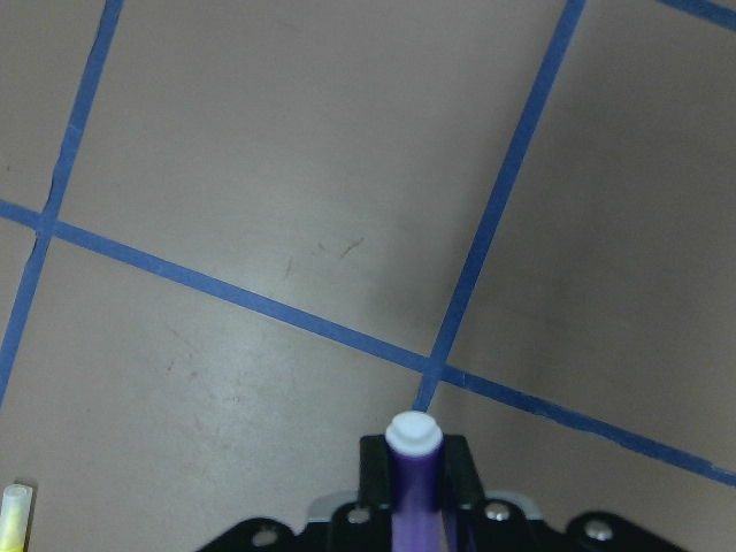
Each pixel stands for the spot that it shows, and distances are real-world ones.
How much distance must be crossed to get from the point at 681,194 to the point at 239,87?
257mm

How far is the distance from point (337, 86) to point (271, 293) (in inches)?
4.89

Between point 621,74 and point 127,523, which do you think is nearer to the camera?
point 621,74

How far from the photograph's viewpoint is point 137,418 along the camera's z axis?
0.32m

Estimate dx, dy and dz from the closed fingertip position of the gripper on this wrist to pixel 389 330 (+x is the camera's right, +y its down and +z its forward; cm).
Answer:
(-0.2, -2.7, 15.4)

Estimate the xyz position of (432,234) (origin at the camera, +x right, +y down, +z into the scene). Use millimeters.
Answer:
(36, -25, 307)

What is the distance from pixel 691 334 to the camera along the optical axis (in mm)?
309

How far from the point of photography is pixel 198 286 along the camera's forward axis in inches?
12.38

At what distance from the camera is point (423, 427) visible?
148 millimetres

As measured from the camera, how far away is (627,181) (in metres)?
0.30

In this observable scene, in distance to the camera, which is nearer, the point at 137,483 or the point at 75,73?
the point at 75,73

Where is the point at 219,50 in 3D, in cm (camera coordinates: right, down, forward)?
(-8.5, -12.8, 30.0)

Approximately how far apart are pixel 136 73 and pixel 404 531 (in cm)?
29.3

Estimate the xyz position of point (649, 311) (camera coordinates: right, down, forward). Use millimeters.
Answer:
(161, 19, 309)

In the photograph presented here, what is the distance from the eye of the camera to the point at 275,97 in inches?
11.88

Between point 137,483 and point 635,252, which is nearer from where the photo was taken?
point 635,252

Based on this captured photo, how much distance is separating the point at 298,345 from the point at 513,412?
13.4 centimetres

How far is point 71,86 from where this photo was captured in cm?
30.4

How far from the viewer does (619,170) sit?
30.0 centimetres

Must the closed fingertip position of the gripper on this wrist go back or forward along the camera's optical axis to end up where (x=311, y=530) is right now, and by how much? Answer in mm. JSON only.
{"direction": "back", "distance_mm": 54}

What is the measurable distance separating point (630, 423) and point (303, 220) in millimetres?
228

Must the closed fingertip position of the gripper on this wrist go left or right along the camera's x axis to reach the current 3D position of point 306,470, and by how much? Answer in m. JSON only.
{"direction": "left", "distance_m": 0.052}

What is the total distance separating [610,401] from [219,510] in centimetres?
24.6

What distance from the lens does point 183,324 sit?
0.32 metres

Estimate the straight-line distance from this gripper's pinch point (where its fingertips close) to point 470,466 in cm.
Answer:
3.0
